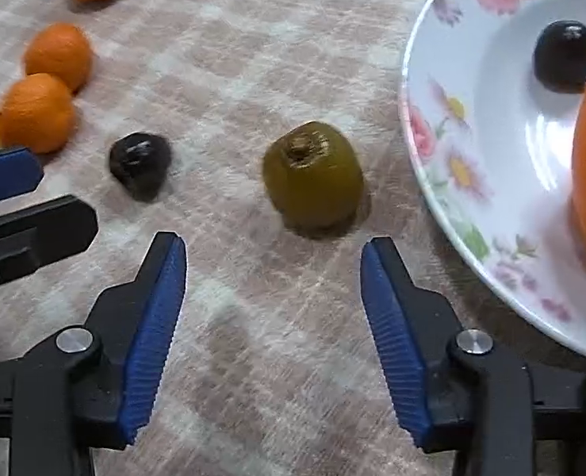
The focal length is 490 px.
Query: Could you estimate how far the point at column 209, row 115 is from the camera? Tell me briefly.
Result: Depth: 19.8 cm.
Query: Could you estimate how far the point at column 281, row 411 is from the camera? Tell me briefly.
Result: Depth: 13.7 cm.
Query: Could you estimate how far the point at column 185, row 134 is from the camera? Tell me briefly.
Result: Depth: 19.6 cm.
